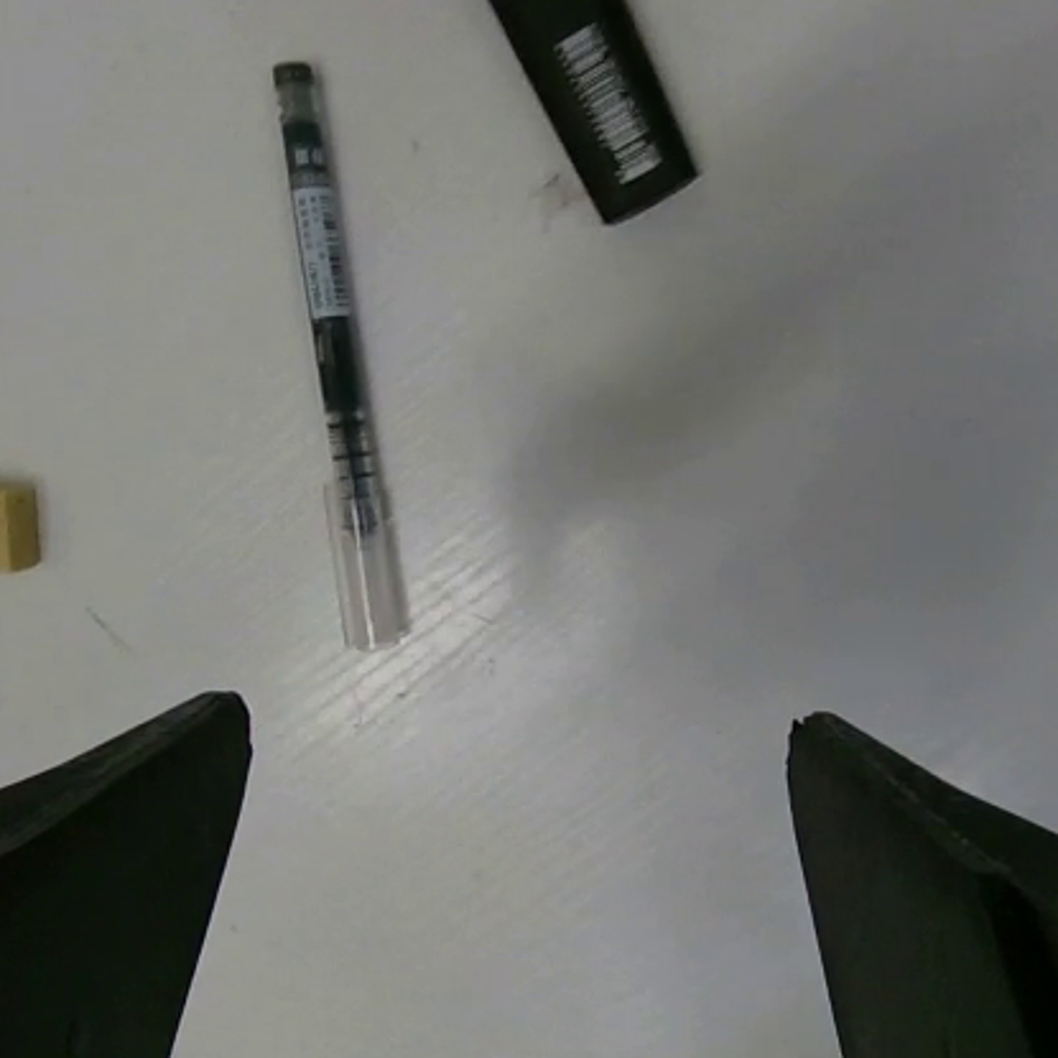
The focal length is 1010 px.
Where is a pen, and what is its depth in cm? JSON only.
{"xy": [358, 511], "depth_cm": 25.7}
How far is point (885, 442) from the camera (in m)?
0.235
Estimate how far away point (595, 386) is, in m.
0.242
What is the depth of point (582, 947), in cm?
27.8
